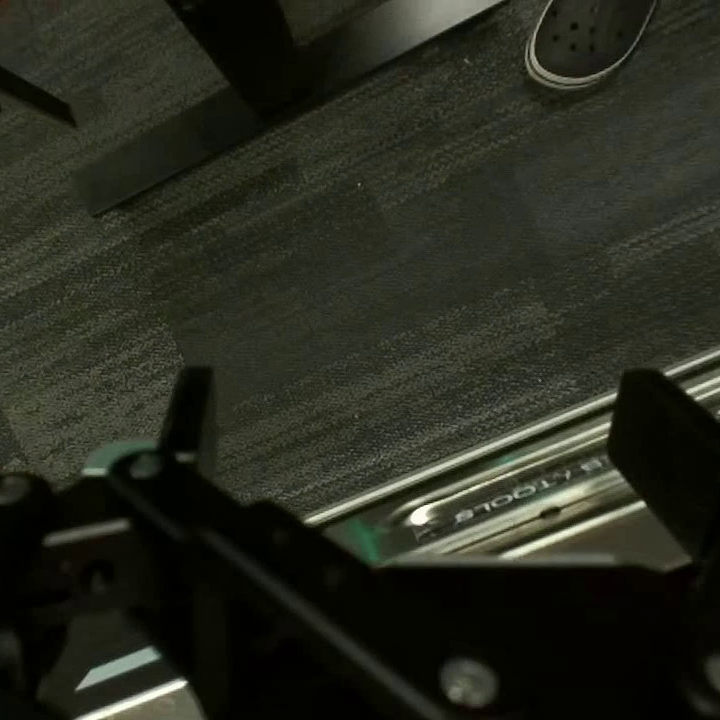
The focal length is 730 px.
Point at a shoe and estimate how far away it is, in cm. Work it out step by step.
Location: (585, 41)
Edge pixels: (525, 46), (637, 46)
Size in the image = 637 - 525 = 112 px
Physical size ≈ 13.2 cm
Depth = focal length * physical size / size in the image = 730 * 13.2 / 112 = 86.0 cm
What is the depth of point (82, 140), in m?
1.045
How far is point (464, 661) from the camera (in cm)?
6.9
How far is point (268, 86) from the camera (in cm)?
87.4
